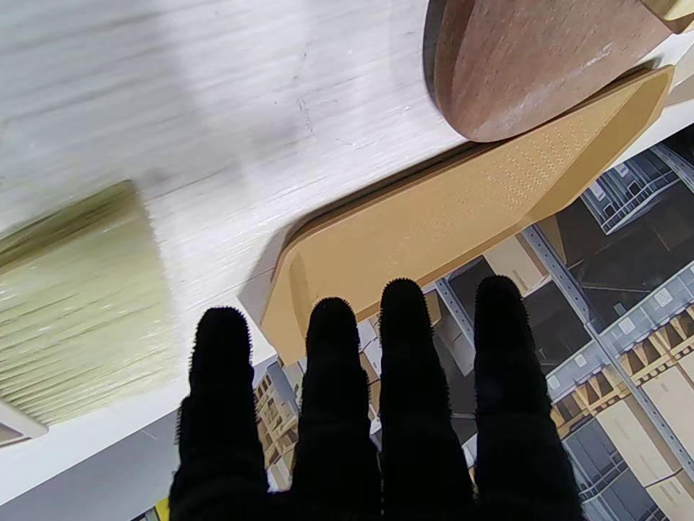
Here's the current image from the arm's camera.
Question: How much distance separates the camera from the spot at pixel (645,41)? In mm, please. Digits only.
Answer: 215

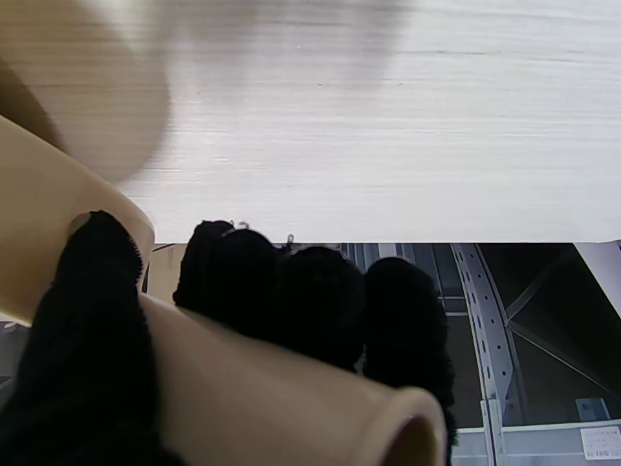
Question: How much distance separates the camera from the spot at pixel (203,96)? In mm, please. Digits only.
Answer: 164

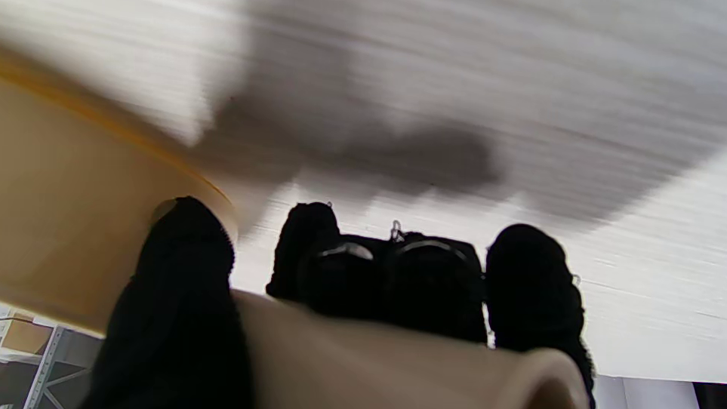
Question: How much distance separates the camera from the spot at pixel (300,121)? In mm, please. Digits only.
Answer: 100

